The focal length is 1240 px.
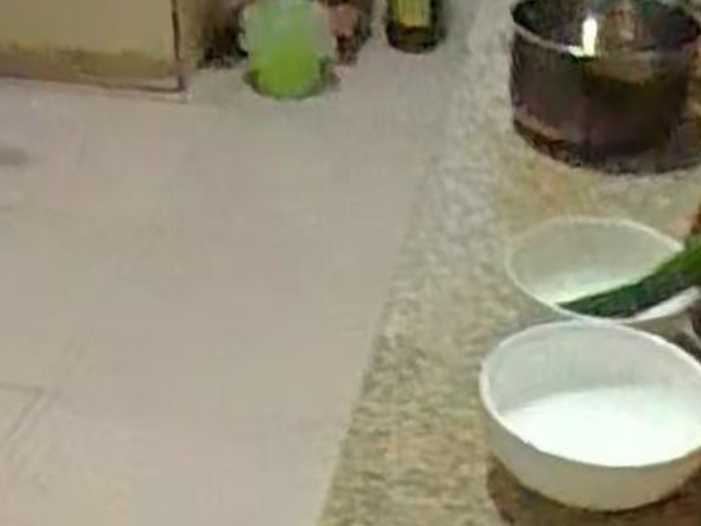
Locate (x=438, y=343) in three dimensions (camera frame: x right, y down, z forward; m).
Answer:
(0.069, 0.064, 0.966)

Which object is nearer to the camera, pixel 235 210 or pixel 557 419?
pixel 557 419

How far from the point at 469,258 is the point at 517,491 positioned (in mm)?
300

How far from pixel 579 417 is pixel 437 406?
0.351 ft

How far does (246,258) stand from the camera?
2.565 m

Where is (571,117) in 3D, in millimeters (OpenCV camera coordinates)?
(229, -149, 1277)

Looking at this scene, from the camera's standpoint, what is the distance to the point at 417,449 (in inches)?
33.95

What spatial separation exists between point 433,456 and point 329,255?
137.9cm

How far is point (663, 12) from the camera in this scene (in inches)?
50.65

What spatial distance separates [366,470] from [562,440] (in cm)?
13.7

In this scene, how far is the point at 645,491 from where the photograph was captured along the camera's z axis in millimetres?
772

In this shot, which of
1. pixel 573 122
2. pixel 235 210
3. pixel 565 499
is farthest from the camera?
pixel 235 210

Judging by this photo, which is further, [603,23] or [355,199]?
[355,199]

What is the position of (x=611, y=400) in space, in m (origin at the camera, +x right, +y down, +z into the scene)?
(0.183, 0.096, 0.855)

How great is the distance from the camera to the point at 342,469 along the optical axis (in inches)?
33.72

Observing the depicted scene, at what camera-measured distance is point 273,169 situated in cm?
222.3

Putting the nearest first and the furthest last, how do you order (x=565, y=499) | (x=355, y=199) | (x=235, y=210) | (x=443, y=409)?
1. (x=565, y=499)
2. (x=443, y=409)
3. (x=355, y=199)
4. (x=235, y=210)

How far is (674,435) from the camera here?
2.732ft

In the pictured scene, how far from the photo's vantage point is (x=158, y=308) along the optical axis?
294.8cm

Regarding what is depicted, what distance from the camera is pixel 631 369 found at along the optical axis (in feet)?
2.801

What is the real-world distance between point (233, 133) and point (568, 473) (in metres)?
1.839

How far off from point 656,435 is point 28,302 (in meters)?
2.258

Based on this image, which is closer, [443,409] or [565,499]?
[565,499]
